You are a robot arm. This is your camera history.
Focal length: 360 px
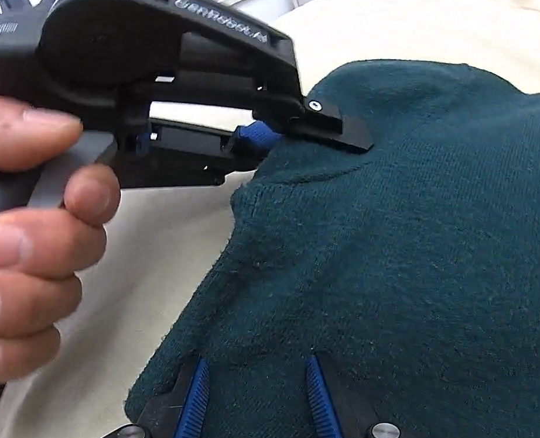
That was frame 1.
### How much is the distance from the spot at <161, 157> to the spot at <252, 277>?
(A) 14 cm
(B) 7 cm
B

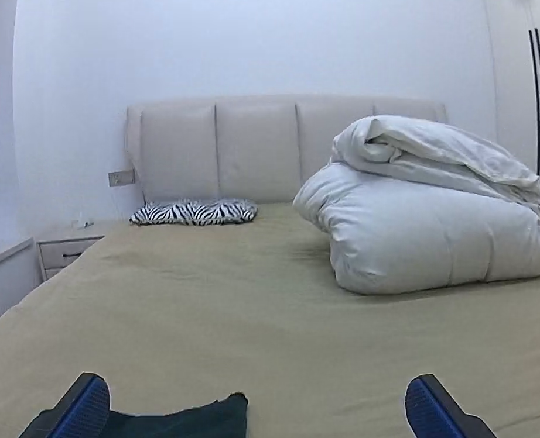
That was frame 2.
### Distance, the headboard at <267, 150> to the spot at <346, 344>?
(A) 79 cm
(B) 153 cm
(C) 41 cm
B

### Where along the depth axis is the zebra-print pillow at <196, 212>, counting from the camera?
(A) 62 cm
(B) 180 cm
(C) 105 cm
B

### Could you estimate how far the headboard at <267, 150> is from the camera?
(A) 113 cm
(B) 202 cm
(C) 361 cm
B

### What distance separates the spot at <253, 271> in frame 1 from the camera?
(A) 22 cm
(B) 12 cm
B

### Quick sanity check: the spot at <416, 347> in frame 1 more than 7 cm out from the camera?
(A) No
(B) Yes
B

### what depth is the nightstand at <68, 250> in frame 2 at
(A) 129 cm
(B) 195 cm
B

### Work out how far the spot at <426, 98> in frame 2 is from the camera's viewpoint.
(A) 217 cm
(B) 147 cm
A

